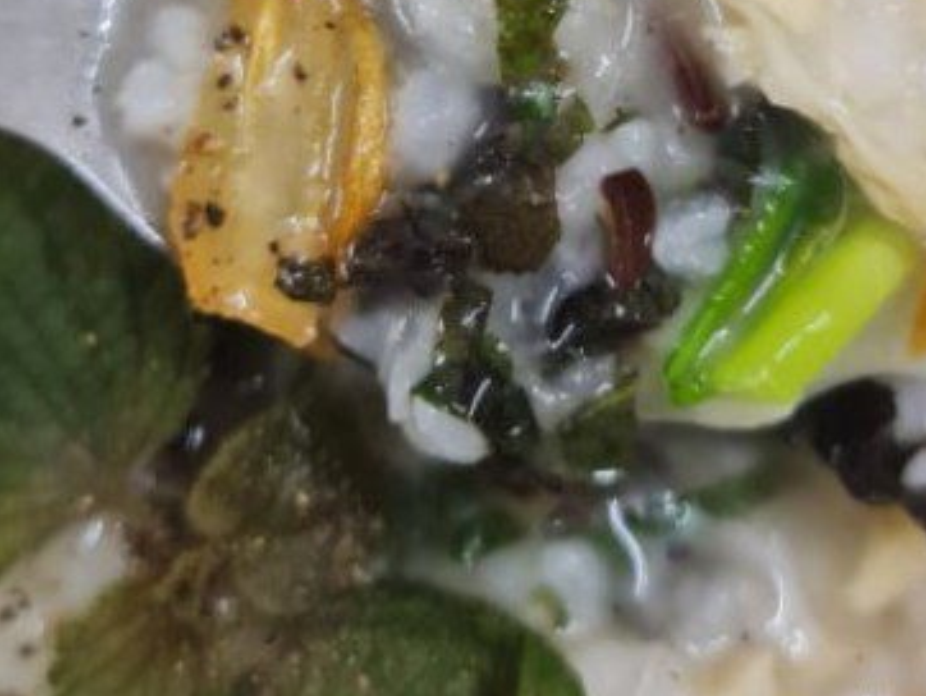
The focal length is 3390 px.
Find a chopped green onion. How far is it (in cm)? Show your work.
Pixel: (789, 282)
Edges: (686, 405), (845, 175)
Size in the image = √((845 - 686)² + (405 - 175)²) = 280 px
Actual size ≈ 1.5 cm
Distance = focal length · actual size / size in the image = 3390 · 1.5 / 280 = 18.2 cm
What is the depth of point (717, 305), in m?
0.186
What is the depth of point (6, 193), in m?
0.193
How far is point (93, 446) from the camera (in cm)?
19.6
